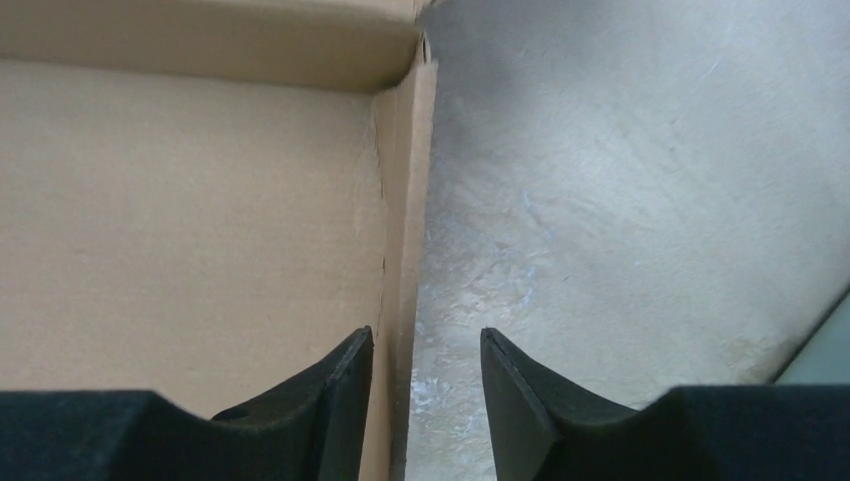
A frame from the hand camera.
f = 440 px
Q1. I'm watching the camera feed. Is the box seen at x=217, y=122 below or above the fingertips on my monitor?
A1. above

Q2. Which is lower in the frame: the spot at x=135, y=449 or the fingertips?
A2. the spot at x=135, y=449

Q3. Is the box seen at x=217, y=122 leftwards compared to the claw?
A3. yep

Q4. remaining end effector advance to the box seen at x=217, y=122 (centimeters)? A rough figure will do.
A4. 5cm

